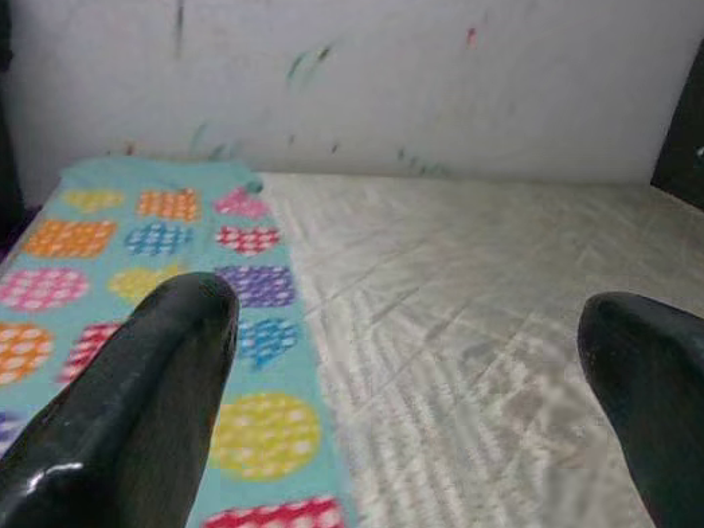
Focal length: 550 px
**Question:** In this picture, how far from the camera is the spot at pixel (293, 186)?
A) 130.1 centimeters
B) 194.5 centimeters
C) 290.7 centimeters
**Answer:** A

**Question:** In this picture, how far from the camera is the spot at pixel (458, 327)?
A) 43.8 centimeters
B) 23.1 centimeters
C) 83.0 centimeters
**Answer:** C

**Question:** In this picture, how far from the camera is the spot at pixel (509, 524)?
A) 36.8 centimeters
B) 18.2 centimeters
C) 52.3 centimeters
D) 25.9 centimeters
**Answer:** C

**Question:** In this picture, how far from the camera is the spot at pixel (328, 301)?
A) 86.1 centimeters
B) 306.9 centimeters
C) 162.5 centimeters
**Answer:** A

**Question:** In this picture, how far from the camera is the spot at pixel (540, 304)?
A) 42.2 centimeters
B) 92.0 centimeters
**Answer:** B

